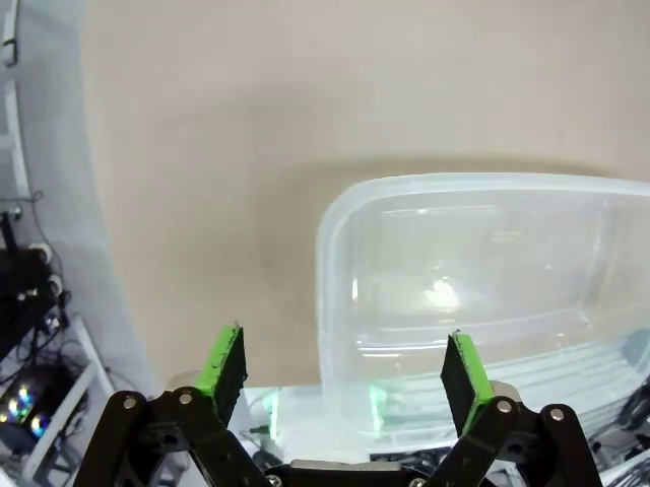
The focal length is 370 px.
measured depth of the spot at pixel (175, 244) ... 297 mm.
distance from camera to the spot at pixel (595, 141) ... 268 mm.
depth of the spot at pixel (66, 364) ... 1493 mm.
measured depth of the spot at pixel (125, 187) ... 278 mm.
